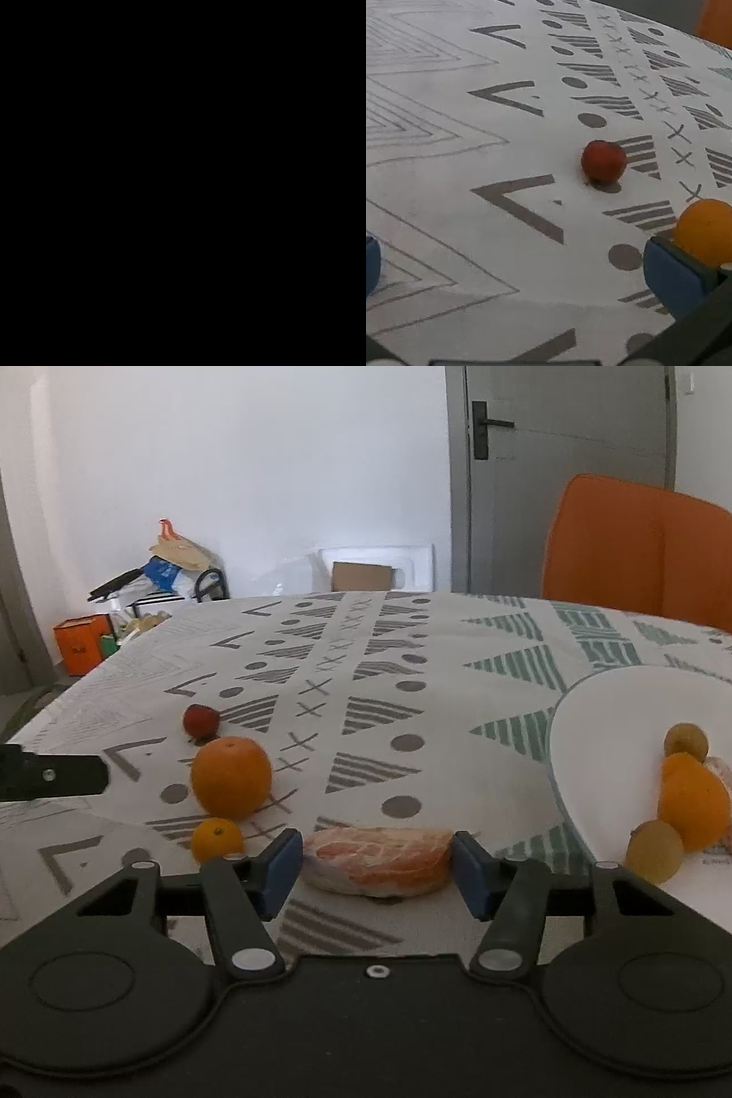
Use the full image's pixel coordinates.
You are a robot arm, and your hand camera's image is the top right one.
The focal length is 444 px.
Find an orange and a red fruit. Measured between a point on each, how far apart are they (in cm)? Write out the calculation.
Orange: at (715, 232), depth ≈ 18.4 cm
Red fruit: at (603, 161), depth ≈ 22.1 cm
Difference in the image plane ≈ 5.6 cm
Depth difference = 22.1 - 18.4 = 3.7 cm
Distance = √(difference in the image plane² + depth difference²) = √(5.6² + 3.7²) = 6.7 cm
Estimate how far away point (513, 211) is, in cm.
19.4
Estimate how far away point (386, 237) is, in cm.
16.5
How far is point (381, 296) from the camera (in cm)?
14.6
